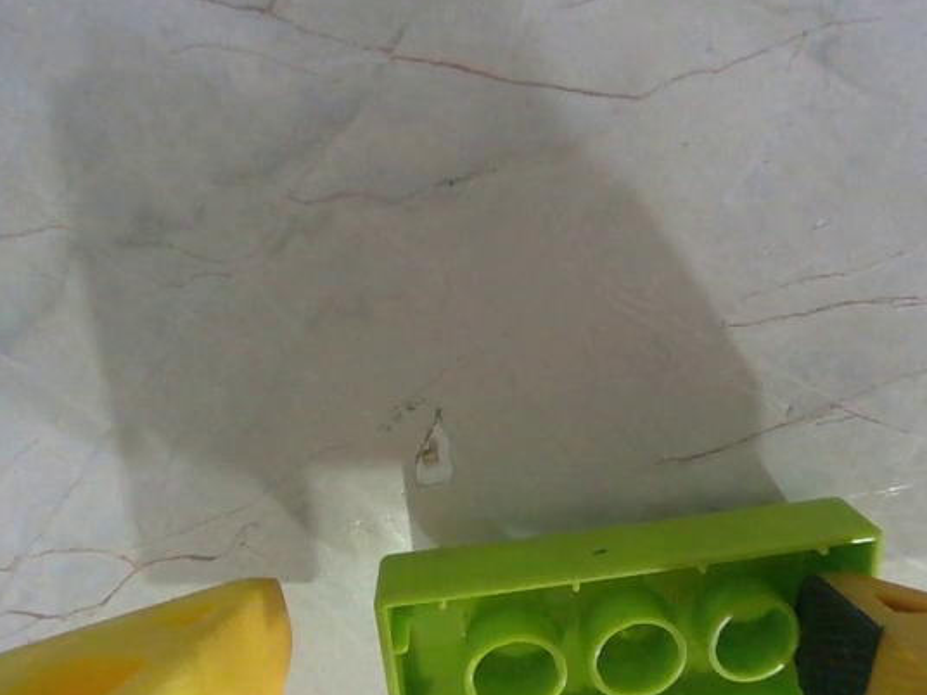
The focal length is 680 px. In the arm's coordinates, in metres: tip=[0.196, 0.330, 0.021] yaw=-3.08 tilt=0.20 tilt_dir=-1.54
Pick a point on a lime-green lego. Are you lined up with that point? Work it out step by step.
Lime-green lego: pixel (630, 643)
Spot straight below the gripper: (542, 612)
Gap right in the picture ≈ 0.012 m
Gap up in the picture ≈ -0.003 m
Picture right, in the arm's axes = (cos(yaw), sin(yaw)) = (cos(-3.08), sin(-3.08)) = (-0.998, -0.062)
Picture up, in the arm's axes = (-sin(yaw), cos(yaw)) = (0.062, -0.998)
Move = gap right × picture right + gap up × picture up = 0.012 × (-0.998, -0.062) + (-0.003) × (0.062, -0.998) = (-0.012, 0.002) m
Goal = tip + move = (0.196, 0.330) + (-0.012, 0.002) = (0.184, 0.332) m
Distance to move = √((-0.012)² + 0.002²) = 0.012 m
Lined up (within 0.02 m)? 0.012 < 0.02, so yes
